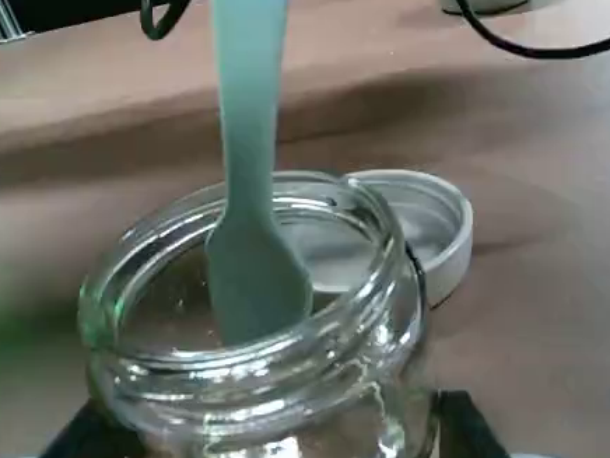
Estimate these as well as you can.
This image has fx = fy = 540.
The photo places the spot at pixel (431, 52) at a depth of 0.461 m.
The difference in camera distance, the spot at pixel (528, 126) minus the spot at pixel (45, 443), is 0.120 m.
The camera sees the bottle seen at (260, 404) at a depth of 0.112 m.
